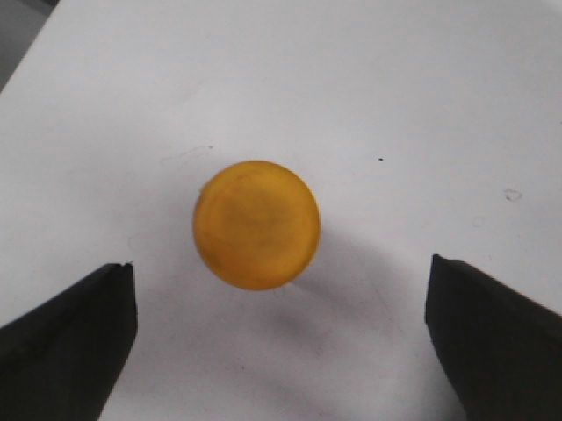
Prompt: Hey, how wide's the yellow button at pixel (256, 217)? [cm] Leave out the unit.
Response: 3.8

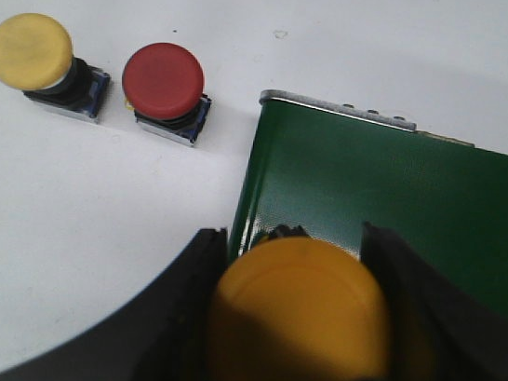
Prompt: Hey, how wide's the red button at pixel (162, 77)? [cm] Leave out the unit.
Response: 3.8

